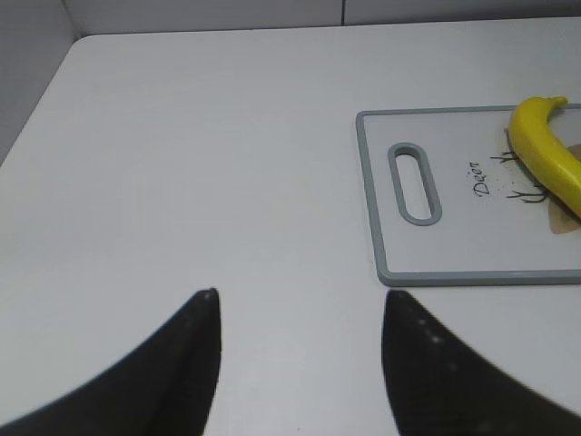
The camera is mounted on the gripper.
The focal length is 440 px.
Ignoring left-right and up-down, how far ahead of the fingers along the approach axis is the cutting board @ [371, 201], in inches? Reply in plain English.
For the fingertips to be even with the cutting board @ [371, 201], the arm must advance 12.1 inches.

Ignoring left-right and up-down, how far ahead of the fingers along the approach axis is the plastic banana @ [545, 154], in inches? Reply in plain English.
For the fingertips to be even with the plastic banana @ [545, 154], the arm must advance 12.2 inches.

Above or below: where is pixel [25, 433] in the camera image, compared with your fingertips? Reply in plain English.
In the camera image, pixel [25, 433] is below the fingertips.

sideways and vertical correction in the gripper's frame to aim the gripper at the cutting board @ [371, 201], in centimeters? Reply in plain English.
The alignment correction needed for the cutting board @ [371, 201] in gripper coordinates is 7.3 centimeters to the right and 7.7 centimeters down.

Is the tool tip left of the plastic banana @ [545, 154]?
yes

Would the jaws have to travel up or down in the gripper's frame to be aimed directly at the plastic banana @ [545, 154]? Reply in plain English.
In the gripper's frame, pointing straight at the plastic banana @ [545, 154] requires the gripper to move down.

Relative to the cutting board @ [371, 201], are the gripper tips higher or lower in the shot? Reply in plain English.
The gripper tips are lower in the shot.

